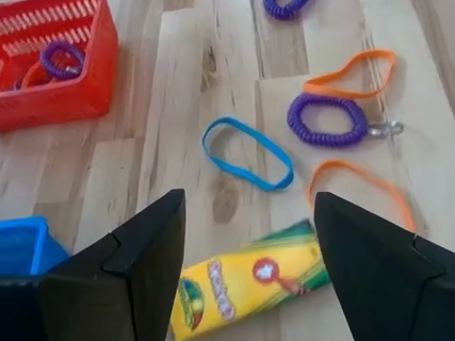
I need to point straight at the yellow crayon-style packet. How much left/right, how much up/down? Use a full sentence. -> To aim the arm at the yellow crayon-style packet, jog it 1.2 cm right and 7.9 cm down.
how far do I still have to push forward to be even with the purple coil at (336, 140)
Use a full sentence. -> Along the gripper's pointing direction, the purple coil at (336, 140) lies ahead of the fingertips by 12.5 cm.
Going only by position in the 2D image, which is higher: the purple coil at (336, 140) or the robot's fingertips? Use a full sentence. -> The purple coil at (336, 140) is higher in the 2D image.
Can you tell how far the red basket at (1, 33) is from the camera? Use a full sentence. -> The camera sees the red basket at a depth of 33.5 cm.
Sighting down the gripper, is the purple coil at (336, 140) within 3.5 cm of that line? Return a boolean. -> False
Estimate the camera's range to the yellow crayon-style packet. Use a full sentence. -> The yellow crayon-style packet sits 19.7 cm from the camera.
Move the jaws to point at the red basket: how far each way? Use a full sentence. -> Lining up the fingers on the red basket means moving them 22.4 cm left and 5.0 cm up.
